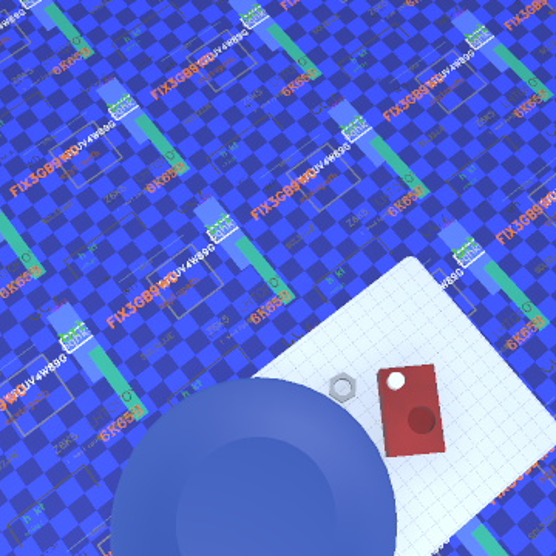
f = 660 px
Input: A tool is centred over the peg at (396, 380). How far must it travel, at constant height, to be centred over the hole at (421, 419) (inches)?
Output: 1.7 inches.
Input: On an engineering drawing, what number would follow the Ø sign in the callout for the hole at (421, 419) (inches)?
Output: 1.0 inches.
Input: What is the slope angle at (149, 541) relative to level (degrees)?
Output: 22°.
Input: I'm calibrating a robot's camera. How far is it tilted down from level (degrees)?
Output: 74°.
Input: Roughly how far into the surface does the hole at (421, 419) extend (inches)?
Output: 0.8 inches.
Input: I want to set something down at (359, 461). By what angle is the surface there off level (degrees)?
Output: 23°.
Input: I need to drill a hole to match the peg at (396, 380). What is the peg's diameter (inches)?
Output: 0.6 inches.
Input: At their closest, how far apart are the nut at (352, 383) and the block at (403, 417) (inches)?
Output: 0.8 inches.
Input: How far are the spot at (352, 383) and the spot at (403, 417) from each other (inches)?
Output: 2.5 inches.
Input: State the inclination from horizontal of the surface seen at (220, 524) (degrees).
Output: 0°.
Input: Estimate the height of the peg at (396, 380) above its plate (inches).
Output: 0.6 inches.
